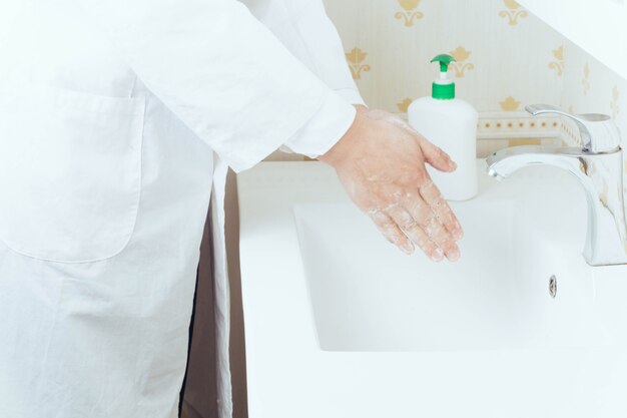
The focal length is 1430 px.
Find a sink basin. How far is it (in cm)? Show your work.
Location: (442, 290)
Endpoints: (306, 272), (589, 302)
Span in pixels = sqrt((589 - 306)**2 + (302 - 272)**2) = 285 px
True span ~ 38.9 cm
Distance from the camera = focal length * true span / span in pixels = 1430 * 38.9 / 285 = 195.2 cm
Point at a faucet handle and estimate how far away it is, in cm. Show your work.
Location: (588, 127)
Endpoints: (531, 104), (619, 142)
Span in pixels = sqrt((619 - 531)**2 + (142 - 104)**2) = 96 px
True span ~ 11.2 cm
Distance from the camera = focal length * true span / span in pixels = 1430 * 11.2 / 96 = 166.8 cm
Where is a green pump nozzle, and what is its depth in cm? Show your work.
Location: (444, 80)
Endpoints: (443, 99), (444, 54)
Span in pixels = sqrt((444 - 443)**2 + (99 - 54)**2) = 45 px
True span ~ 6.2 cm
Distance from the camera = focal length * true span / span in pixels = 1430 * 6.2 / 45 = 197.0 cm
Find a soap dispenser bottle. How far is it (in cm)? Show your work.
Location: (449, 133)
Endpoints: (433, 59), (463, 199)
Span in pixels = sqrt((463 - 433)**2 + (199 - 59)**2) = 143 px
True span ~ 19.7 cm
Distance from the camera = focal length * true span / span in pixels = 1430 * 19.7 / 143 = 197.0 cm
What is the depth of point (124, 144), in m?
1.796
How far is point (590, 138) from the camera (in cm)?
167.8
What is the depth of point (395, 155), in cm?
170.9
